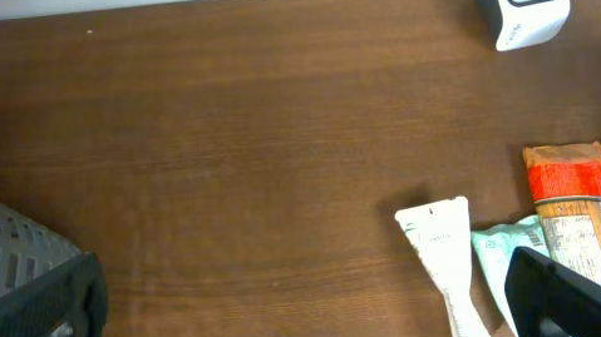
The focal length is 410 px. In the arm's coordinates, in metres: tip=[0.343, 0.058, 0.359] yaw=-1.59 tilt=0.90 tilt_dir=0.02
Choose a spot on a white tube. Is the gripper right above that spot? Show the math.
White tube: at (434, 222)
Going straight down, the gripper lands at: (324, 310)
Offset right in the image ≈ 0.119 m
Offset up in the image ≈ 0.086 m
Image right, in the arm's axes = (cos(yaw), sin(yaw)) = (cos(-1.59), sin(-1.59)) = (-0.019, -1.000)
Image up, in the arm's axes = (-sin(yaw), cos(yaw)) = (1.000, -0.019)
Move = offset right × image right + offset up × image up = 0.119 × (-0.019, -1.000) + 0.086 × (1.000, -0.019) = (0.084, -0.121) m
New position = tip + move = (0.343, 0.058) + (0.084, -0.121) = (0.427, -0.063) m
Distance to move = √(0.084² + (-0.121)²) = 0.147 m
Lined up (within 0.02 m)? 0.147 ≥ 0.02, so no
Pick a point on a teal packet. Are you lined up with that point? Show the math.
Teal packet: at (496, 241)
Going straight down, the gripper lands at: (324, 310)
Offset right in the image ≈ 0.184 m
Offset up in the image ≈ 0.068 m
Image right, in the arm's axes = (cos(yaw), sin(yaw)) = (cos(-1.59), sin(-1.59)) = (-0.019, -1.000)
Image up, in the arm's axes = (-sin(yaw), cos(yaw)) = (1.000, -0.019)
Move = offset right × image right + offset up × image up = 0.184 × (-0.019, -1.000) + 0.068 × (1.000, -0.019) = (0.065, -0.185) m
New position = tip + move = (0.343, 0.058) + (0.065, -0.185) = (0.408, -0.127) m
Distance to move = √(0.065² + (-0.185)²) = 0.196 m
Lined up (within 0.02 m)? 0.196 ≥ 0.02, so no
